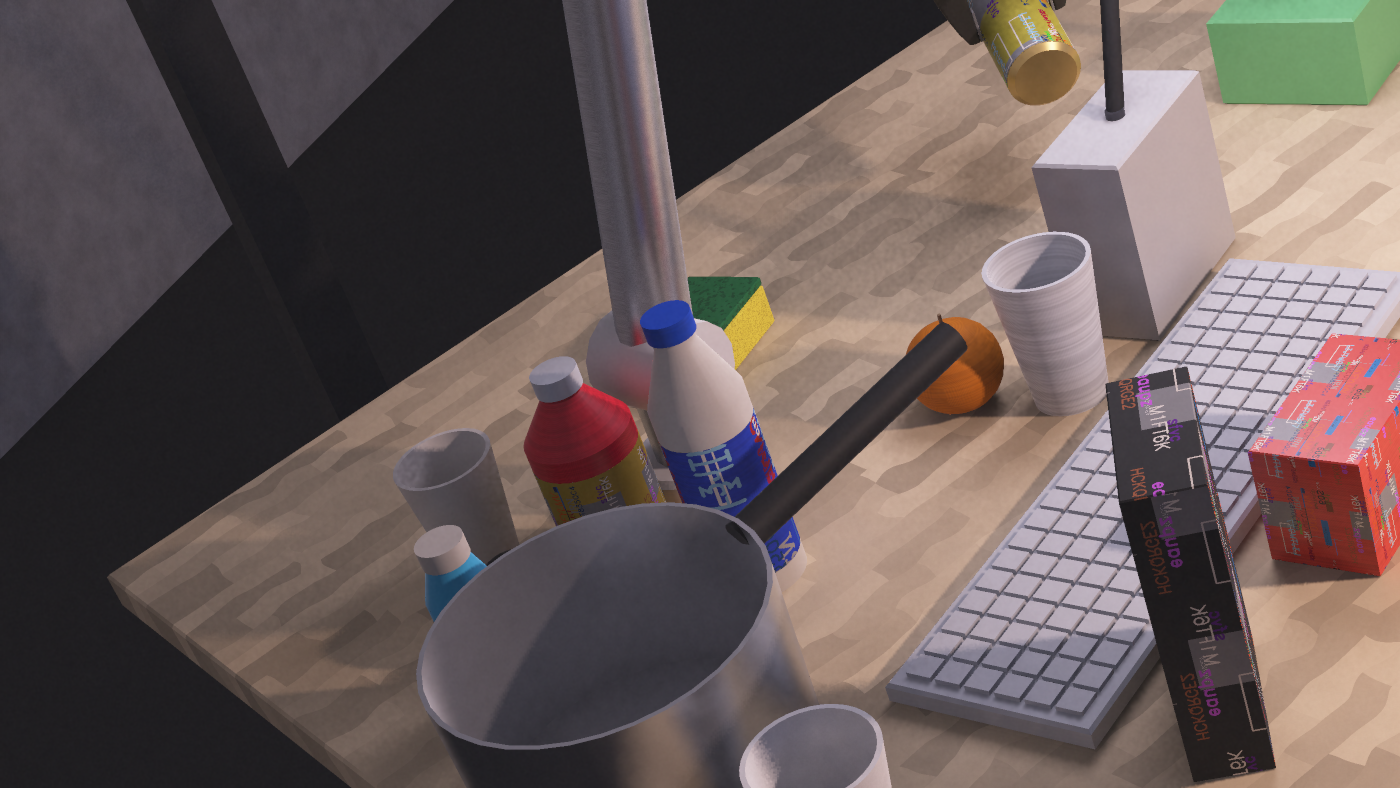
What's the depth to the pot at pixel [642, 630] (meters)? about 1.36 meters
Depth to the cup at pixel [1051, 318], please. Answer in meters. about 1.41 meters
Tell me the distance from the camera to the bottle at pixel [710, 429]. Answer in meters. about 1.34 meters
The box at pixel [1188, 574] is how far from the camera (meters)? about 1.09 meters
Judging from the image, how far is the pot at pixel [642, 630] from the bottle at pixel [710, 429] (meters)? about 0.13 meters
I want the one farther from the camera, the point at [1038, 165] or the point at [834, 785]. the point at [1038, 165]
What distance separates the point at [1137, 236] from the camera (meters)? about 1.46 meters
